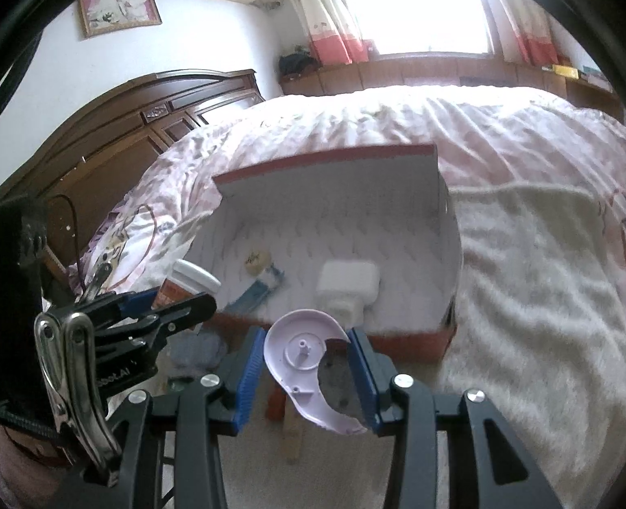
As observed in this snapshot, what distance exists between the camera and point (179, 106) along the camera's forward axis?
3.561ft

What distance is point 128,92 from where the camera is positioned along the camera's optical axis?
2.549 feet

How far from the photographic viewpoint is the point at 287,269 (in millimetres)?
269

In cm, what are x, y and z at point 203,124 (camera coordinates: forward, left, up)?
(117.3, 60.5, 74.7)

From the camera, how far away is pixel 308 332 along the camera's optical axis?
0.12 metres

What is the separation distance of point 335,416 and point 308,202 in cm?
24.4

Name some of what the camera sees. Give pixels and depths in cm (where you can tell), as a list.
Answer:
- cream towel [530, 300]
- wooden stick [292, 432]: 14.9 cm
- broken lilac plastic disc [298, 359]: 11.6 cm

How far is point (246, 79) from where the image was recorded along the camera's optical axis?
1.59 m

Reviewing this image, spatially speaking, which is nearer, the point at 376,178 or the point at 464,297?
the point at 464,297

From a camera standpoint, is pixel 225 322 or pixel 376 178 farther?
pixel 376 178

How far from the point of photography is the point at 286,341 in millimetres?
122

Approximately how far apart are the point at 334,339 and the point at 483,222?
0.22 m

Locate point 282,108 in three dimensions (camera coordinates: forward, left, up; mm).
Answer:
(1010, 132, 683)

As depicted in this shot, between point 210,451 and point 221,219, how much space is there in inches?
12.41

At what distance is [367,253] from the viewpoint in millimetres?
247

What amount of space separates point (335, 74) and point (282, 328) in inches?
96.08

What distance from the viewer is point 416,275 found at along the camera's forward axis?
0.21m
